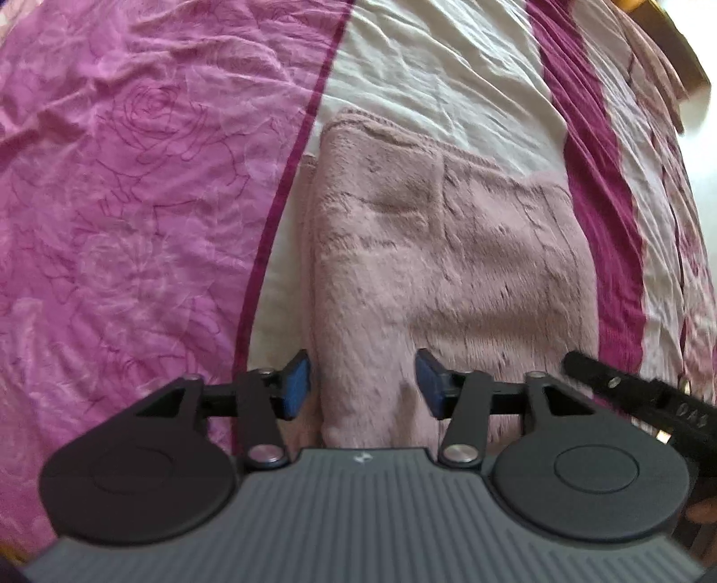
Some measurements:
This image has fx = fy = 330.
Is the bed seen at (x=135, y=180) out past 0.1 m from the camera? yes
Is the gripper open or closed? The gripper is open.
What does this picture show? A fuzzy pale-pink folded garment lies on bedding patterned in magenta, cream and pink, with a black and grey gripper in front of it.
